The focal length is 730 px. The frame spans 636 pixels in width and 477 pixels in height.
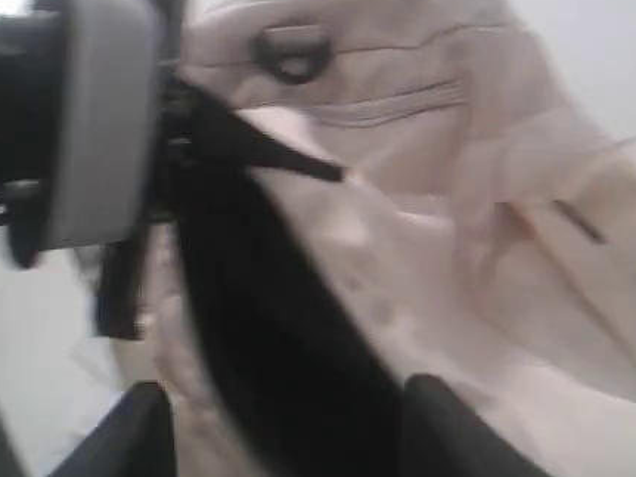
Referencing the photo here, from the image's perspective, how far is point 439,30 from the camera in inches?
20.89

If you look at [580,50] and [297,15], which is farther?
[580,50]

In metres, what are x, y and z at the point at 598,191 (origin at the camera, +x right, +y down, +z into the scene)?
(0.199, -0.034, 0.536)

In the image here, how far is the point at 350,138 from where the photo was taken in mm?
510

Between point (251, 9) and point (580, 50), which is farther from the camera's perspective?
point (580, 50)

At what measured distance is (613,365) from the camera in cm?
48.7

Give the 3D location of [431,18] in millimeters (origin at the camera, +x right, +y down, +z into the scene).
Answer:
(80, -156, 523)

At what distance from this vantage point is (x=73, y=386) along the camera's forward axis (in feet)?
1.600

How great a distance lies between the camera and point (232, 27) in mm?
471

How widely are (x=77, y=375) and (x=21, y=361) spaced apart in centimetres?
4.2

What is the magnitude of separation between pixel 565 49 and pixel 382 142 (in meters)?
0.252

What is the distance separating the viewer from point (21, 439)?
1.536 feet

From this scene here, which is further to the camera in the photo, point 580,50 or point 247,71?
point 580,50

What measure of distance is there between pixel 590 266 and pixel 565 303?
0.034 metres

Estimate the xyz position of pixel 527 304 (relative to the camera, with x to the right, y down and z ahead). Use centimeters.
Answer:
(14.3, 4.6, 51.0)

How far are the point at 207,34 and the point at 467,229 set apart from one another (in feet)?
0.737

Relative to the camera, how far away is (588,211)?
53.5 cm

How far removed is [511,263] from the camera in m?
0.526

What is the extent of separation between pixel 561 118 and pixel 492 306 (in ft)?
0.508

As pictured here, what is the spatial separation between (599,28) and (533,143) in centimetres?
20.8

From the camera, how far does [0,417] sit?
1.563ft
